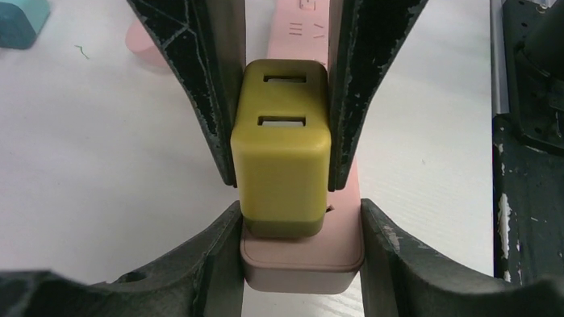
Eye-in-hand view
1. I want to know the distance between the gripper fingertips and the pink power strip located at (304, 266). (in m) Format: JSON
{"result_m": 0.038}
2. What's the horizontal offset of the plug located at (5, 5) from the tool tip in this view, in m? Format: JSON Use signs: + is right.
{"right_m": -0.191}
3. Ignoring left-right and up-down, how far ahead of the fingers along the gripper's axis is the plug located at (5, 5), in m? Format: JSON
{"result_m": 0.139}
